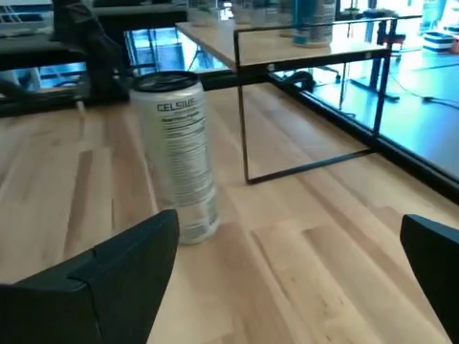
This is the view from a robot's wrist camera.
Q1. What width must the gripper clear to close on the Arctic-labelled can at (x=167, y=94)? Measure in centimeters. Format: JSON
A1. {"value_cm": 5.1}

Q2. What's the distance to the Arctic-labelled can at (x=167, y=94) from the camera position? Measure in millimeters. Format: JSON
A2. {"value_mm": 225}

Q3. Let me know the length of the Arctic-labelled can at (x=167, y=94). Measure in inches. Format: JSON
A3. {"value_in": 6.2}

